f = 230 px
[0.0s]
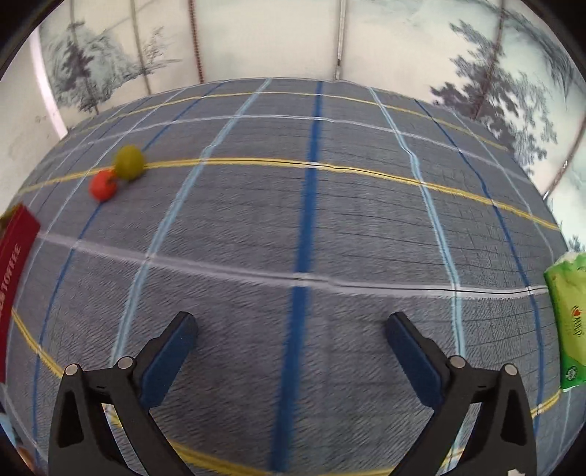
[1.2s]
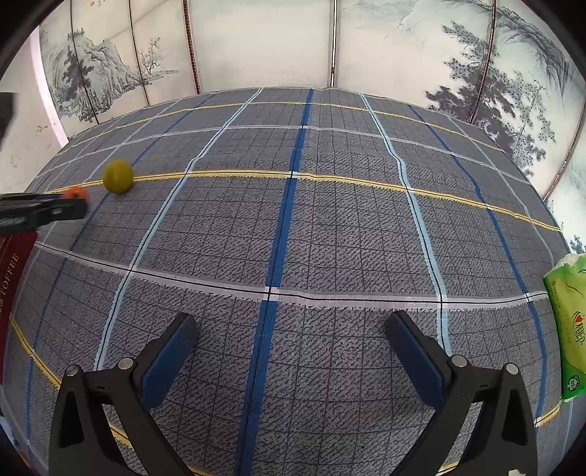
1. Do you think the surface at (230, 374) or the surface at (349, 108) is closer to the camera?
surface at (230, 374)
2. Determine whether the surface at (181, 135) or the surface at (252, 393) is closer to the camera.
surface at (252, 393)
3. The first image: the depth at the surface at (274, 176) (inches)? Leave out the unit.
7.0
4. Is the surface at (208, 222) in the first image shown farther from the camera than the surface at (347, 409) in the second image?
Yes
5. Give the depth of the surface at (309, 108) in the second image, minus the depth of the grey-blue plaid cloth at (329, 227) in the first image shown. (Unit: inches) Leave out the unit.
5.8
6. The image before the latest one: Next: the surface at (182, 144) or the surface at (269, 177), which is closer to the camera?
surface at (269, 177)
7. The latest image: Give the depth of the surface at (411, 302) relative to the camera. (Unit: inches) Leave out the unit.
4.6
